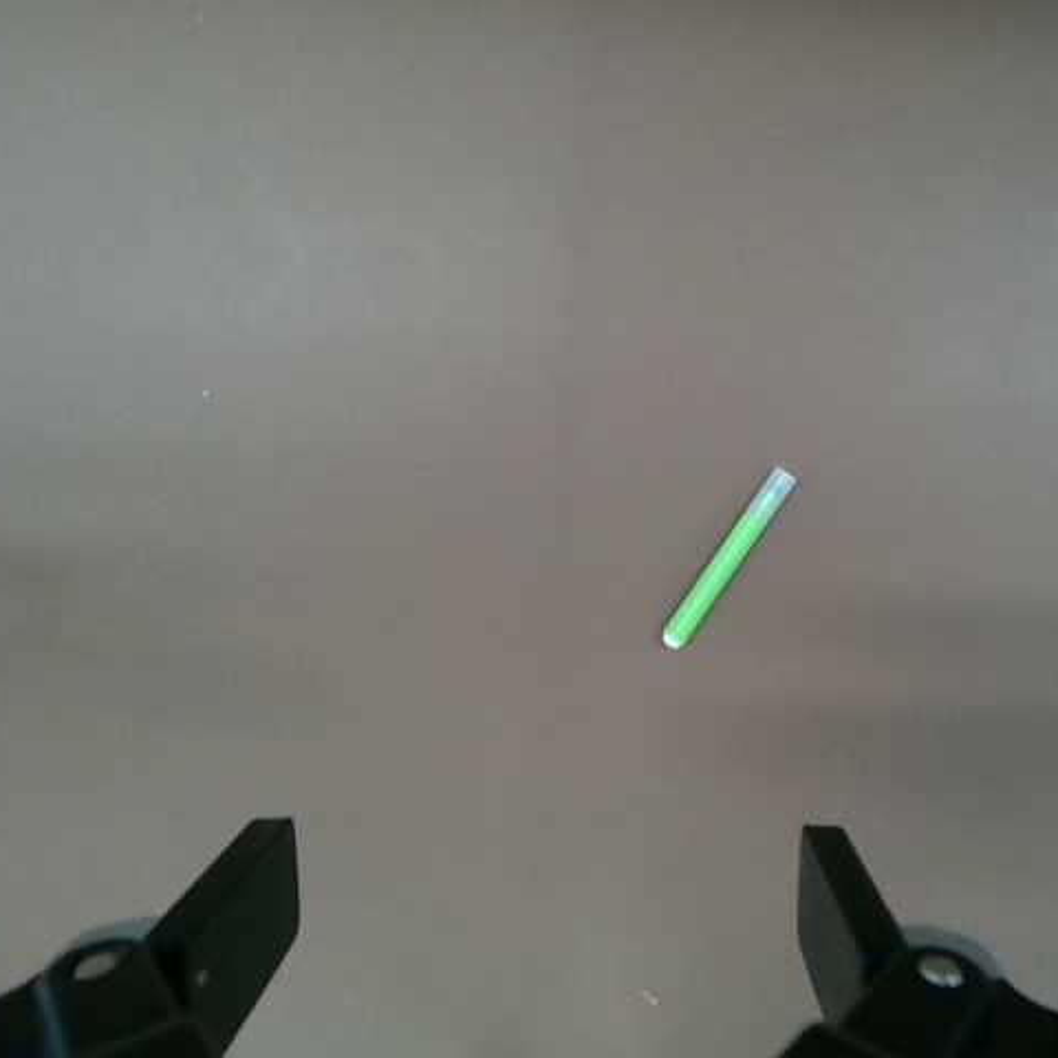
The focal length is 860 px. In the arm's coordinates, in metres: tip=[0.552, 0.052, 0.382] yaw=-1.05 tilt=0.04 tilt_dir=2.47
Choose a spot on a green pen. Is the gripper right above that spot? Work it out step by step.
Green pen: at (776, 486)
Going straight down, the gripper lands at: (614, 546)
Offset right in the picture ≈ 0.102 m
Offset up in the picture ≈ 0.039 m
Picture right, in the arm's axes = (cos(yaw), sin(yaw)) = (cos(-1.05), sin(-1.05)) = (0.498, -0.867)
Picture up, in the arm's axes = (-sin(yaw), cos(yaw)) = (0.867, 0.498)
Move = offset right × picture right + offset up × picture up = 0.102 × (0.498, -0.867) + 0.039 × (0.867, 0.498) = (0.085, -0.069) m
Goal = tip + move = (0.552, 0.052) + (0.085, -0.069) = (0.637, -0.017) m
Distance to move = √(0.085² + (-0.069)²) = 0.109 m
Lined up (within 0.02 m)? 0.109 ≥ 0.02, so no
